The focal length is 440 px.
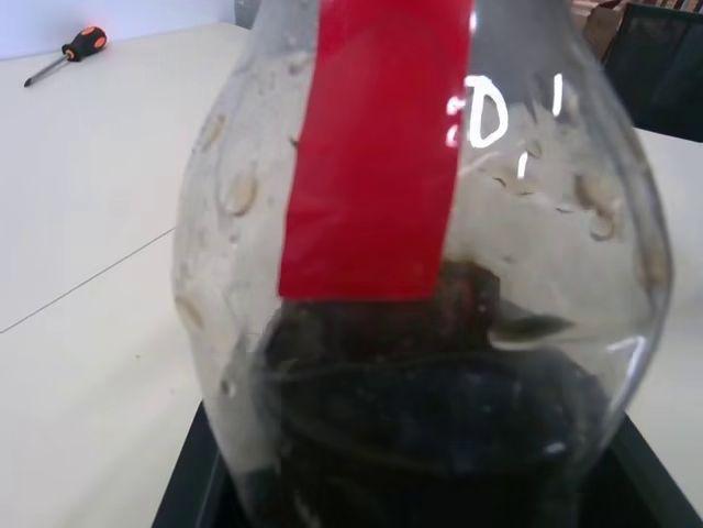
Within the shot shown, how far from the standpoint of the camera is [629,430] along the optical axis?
70 mm

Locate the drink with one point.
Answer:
[439, 440]

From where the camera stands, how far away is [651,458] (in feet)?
0.214

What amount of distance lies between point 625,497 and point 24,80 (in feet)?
2.079

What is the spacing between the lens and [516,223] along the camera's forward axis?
6.49 inches

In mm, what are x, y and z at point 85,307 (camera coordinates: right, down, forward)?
(-145, 23, 235)

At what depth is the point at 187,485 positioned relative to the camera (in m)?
0.061

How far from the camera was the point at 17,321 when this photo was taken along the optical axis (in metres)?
0.222

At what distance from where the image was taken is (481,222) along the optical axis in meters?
0.163

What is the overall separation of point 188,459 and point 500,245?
130 mm

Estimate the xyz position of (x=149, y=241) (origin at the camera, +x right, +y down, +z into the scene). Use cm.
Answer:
(-13.3, -1.7, 28.6)

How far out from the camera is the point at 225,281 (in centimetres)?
16.3

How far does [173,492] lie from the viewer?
0.203 feet
